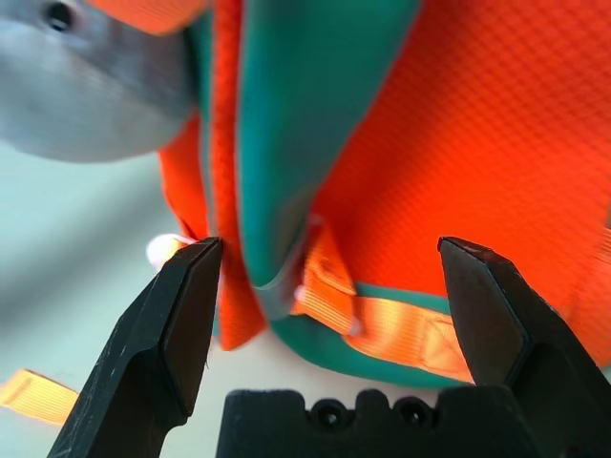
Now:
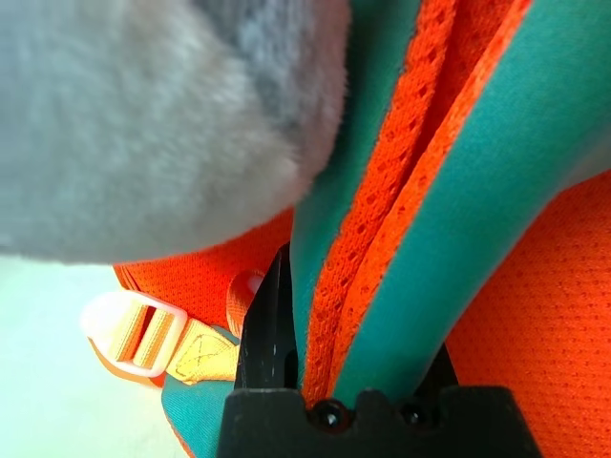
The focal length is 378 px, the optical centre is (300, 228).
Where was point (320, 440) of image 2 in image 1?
on the gripper
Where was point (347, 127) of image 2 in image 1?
moved
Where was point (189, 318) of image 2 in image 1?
out of view
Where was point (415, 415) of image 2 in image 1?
on the gripper
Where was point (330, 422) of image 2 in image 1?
on the gripper
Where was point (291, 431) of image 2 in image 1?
on the gripper
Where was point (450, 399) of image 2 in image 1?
on the gripper
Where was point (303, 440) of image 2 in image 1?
on the gripper
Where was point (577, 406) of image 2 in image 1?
out of view
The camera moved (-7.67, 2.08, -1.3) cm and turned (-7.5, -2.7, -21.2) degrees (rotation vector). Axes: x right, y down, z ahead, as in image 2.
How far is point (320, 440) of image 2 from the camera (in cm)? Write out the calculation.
Same point in image 1: it moves with the camera, so can't triangulate
Estimated depth ≈ 5.9 cm
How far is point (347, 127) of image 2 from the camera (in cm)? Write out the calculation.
Same point in image 1: it moved, so can't triangulate
Estimated depth ≈ 6.5 cm
